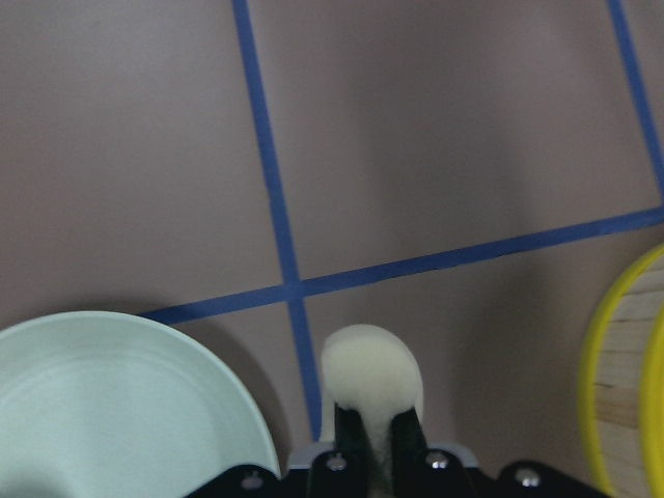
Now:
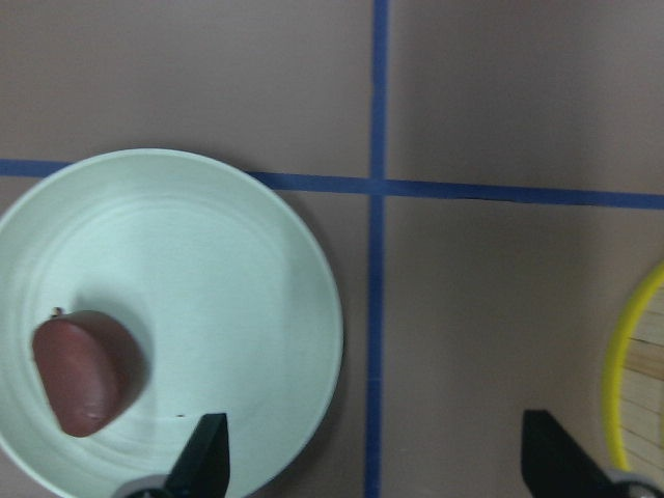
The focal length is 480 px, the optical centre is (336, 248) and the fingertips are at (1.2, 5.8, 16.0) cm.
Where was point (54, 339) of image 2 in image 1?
out of view
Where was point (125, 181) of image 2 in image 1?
[27, 354]
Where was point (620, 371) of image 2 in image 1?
[594, 424]
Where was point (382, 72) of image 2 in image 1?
[275, 176]
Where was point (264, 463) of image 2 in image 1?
out of view
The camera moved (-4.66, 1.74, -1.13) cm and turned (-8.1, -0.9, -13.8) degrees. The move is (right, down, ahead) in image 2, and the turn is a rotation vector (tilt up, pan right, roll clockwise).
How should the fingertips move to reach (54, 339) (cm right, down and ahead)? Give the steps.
Same point in image 1: out of view, so can't triangulate
Depth ≈ 24.0 cm
Right of the camera = (x - centre x) × depth / focal length = (54 - 336) × 24.0 / 480 = -14.1 cm
Down from the camera = (y - centre y) × depth / focal length = (339 - 248) × 24.0 / 480 = 4.5 cm
From the fingertips = (right, down, depth) - fingertips = (-14.1, 4.5, 24.0) - (1.2, 5.8, 16.0) = (-15.3, -1.3, 8.0) cm
Between the fingers? no
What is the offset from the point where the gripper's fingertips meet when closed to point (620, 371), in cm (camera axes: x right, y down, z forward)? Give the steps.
Same point in image 1: (594, 424)
Lens distortion: small
Without the rotation = (594, 424) rotated by (8.1, 0.9, 13.8) degrees = (551, 406)
Parallax in x = 551 - 620 = -69 px
Pixels from centre = 551 - 336 = 215 px
Depth = (focal length × move right - pixels from centre × move ahead) / parallax = (480 × (-4.66) - 215 × (-1.13)) / (-69) = (-2236.8 - (-242.95)) / (-69) = -1993.85 / (-69) = 28.9 cm
Right of the camera = (x - centre x) × depth / focal length = (620 - 336) × 28.9 / 480 = 17.1 cm
Down from the camera = (y - centre y) × depth / focal length = (371 - 248) × 28.9 / 480 = 7.4 cm
From the fingertips = (right, down, depth) - fingertips = (17.1, 7.4, 28.9) - (1.2, 5.8, 16.0) = (15.9, 1.6, 12.9) cm
Between the fingers? no
